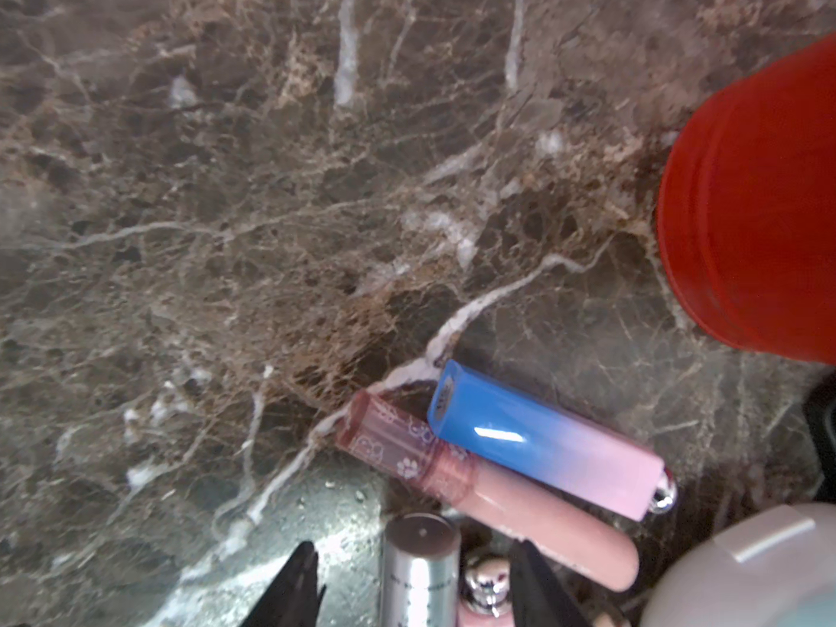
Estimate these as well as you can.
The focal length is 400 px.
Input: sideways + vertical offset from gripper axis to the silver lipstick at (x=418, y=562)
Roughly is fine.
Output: right 1mm, down 23mm
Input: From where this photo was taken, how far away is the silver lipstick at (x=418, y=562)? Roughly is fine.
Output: approximately 112mm
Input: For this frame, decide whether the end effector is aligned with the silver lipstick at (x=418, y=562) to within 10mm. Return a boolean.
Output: false
